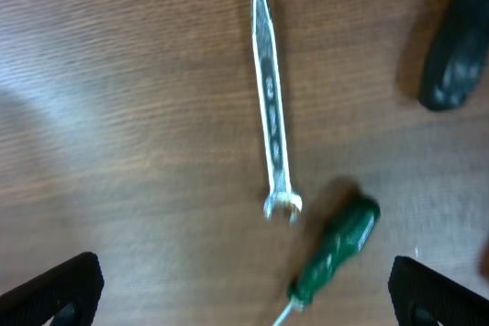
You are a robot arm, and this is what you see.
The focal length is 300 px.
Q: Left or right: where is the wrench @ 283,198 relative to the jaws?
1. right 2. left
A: 1
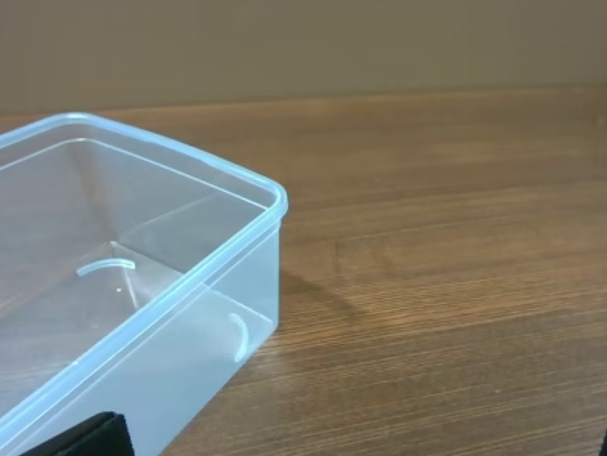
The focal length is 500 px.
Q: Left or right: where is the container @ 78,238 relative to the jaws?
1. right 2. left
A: 2
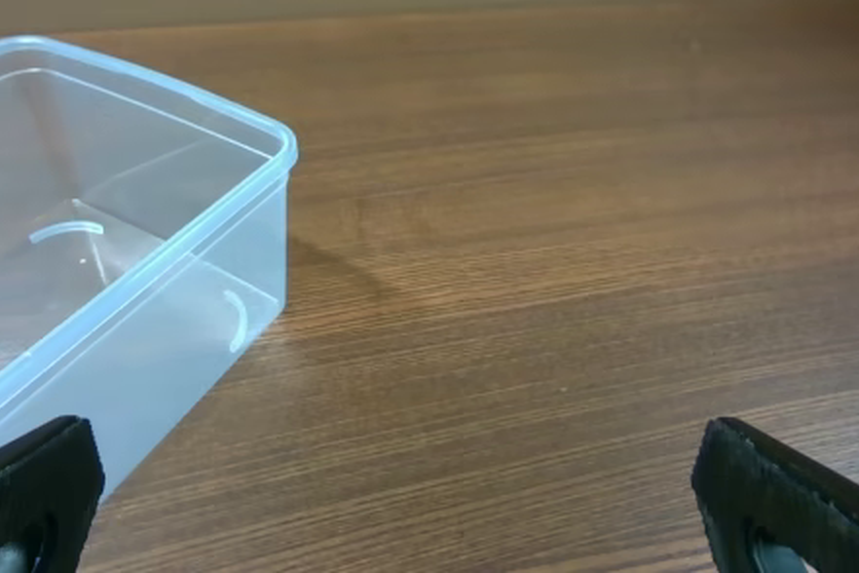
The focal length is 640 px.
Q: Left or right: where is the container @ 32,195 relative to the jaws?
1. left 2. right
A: 1
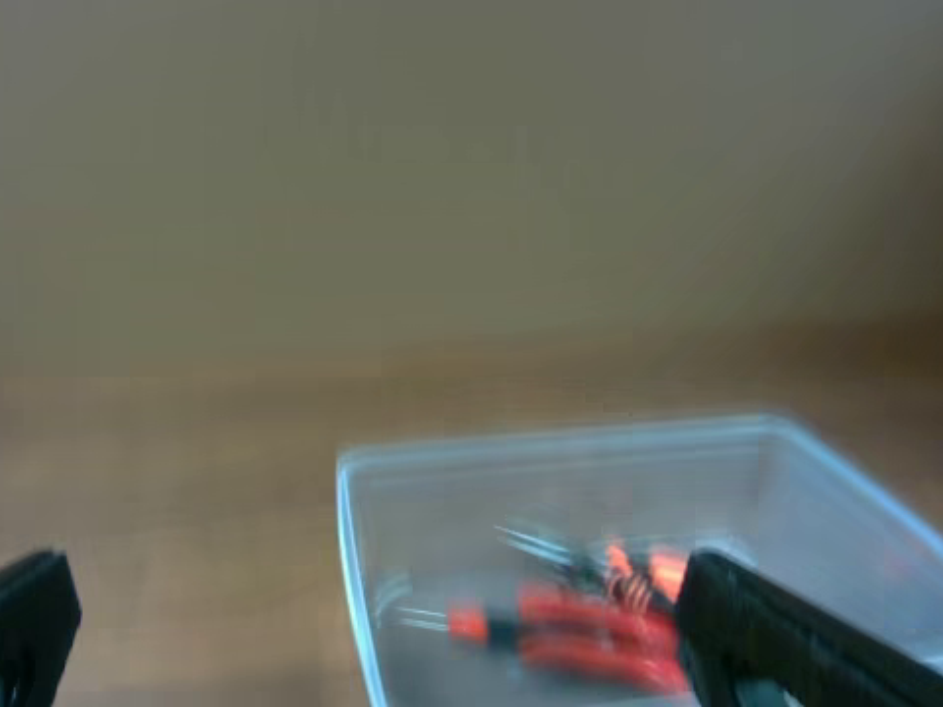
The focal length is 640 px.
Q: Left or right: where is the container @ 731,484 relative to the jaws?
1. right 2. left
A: 1
